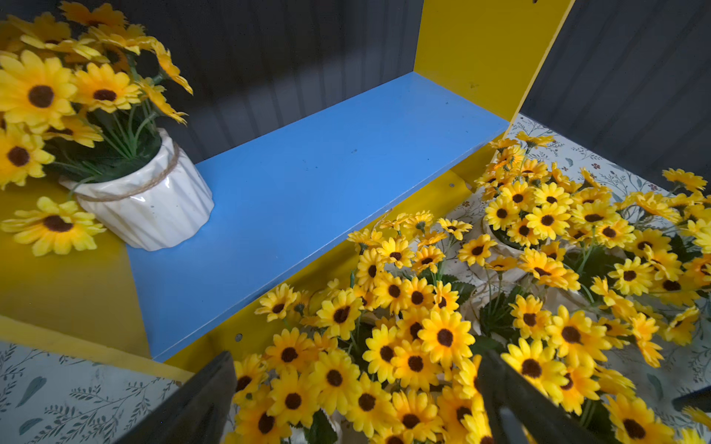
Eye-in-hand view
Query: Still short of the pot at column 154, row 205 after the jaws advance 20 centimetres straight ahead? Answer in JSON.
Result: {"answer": false}
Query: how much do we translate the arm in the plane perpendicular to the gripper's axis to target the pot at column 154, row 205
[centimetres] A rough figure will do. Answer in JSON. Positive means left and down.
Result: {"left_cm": 17, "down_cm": 0}
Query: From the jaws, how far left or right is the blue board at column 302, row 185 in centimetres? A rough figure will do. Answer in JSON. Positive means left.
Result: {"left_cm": 6}
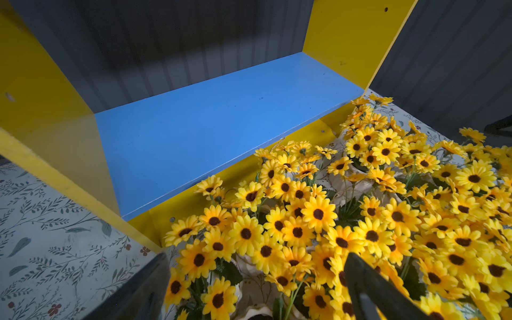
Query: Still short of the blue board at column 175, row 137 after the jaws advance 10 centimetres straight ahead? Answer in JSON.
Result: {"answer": true}
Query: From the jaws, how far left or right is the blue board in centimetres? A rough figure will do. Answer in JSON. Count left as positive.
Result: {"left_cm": 13}
